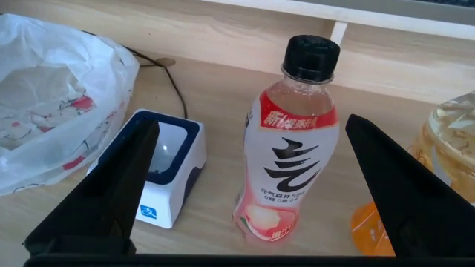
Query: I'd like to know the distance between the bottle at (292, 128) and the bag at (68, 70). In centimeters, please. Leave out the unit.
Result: 47.0
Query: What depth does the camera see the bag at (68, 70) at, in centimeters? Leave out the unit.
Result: 44.3
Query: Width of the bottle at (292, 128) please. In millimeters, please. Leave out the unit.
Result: 58
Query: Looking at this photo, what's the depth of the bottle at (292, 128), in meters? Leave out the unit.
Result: 0.138
